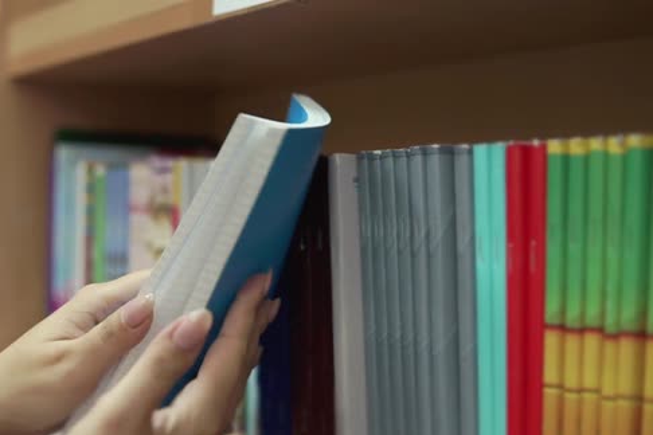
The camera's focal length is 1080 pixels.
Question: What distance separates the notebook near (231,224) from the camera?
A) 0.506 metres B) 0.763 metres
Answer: A

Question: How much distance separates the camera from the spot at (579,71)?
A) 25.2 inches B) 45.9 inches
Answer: A

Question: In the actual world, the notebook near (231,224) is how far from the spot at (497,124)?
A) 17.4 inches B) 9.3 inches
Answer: B

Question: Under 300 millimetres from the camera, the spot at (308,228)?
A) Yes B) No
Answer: B

